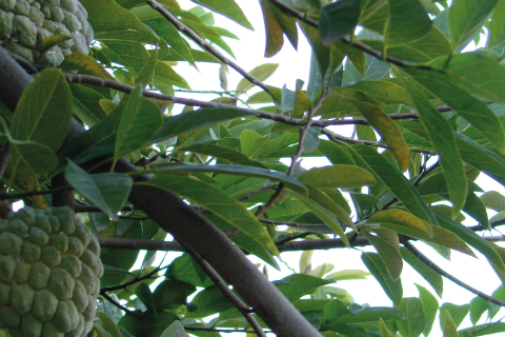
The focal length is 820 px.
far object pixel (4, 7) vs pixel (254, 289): Pixel (4, 7)
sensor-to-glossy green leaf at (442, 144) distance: 0.577 metres
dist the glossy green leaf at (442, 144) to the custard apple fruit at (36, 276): 0.301 metres
